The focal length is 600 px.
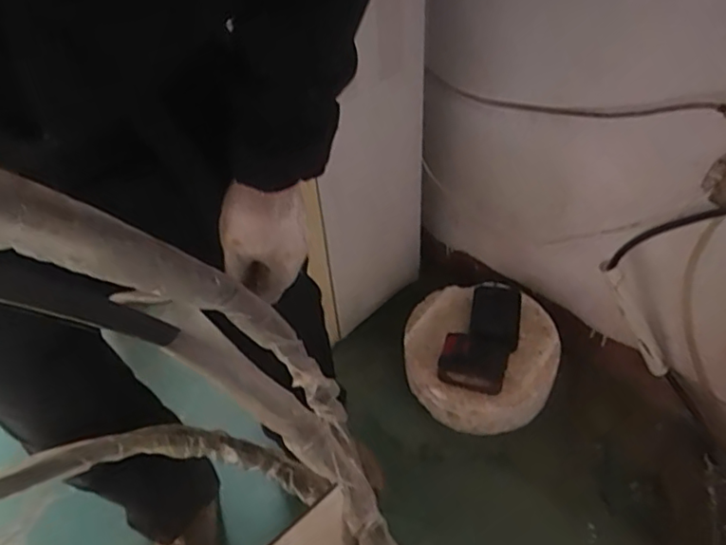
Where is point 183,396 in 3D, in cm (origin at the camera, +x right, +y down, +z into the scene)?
(-36.5, 25.2, 121.9)

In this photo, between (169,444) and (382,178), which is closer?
(169,444)

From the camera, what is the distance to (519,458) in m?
1.11

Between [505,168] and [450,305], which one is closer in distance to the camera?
[505,168]

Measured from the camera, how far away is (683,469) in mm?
1082

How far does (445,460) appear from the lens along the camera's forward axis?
44.14 inches

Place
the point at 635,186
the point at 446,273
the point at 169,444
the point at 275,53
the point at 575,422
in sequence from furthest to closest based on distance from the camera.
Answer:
the point at 446,273
the point at 575,422
the point at 635,186
the point at 169,444
the point at 275,53

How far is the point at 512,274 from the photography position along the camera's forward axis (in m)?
1.23

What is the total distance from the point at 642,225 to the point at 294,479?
0.60m

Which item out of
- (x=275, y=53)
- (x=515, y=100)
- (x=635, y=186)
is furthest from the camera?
(x=515, y=100)

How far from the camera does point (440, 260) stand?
4.400 ft

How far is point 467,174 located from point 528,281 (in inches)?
9.98

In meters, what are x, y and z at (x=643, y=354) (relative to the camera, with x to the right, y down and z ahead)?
(0.504, 0.147, 1.074)

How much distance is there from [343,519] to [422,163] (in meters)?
0.80

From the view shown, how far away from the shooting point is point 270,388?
0.46m

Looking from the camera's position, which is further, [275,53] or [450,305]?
[450,305]

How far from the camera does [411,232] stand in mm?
1299

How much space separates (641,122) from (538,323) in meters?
0.45

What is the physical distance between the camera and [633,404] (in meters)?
1.15

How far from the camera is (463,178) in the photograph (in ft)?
3.77

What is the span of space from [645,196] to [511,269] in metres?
0.39

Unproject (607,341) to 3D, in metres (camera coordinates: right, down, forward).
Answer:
(0.480, 0.135, 1.173)

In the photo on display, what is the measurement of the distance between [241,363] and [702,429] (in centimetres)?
98.4
